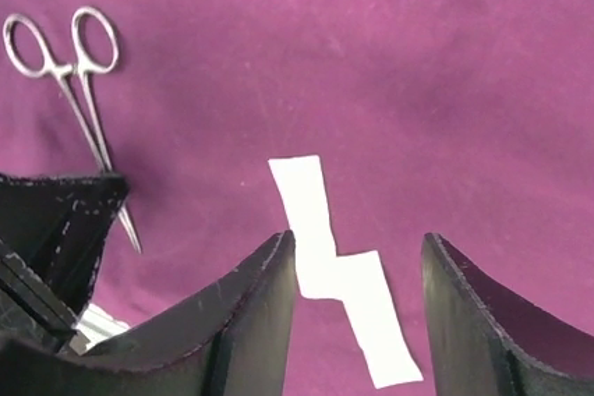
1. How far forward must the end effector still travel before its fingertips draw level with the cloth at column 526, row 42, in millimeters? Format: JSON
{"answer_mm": 71}
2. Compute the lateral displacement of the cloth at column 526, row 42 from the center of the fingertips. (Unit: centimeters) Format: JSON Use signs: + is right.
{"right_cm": 5.6}
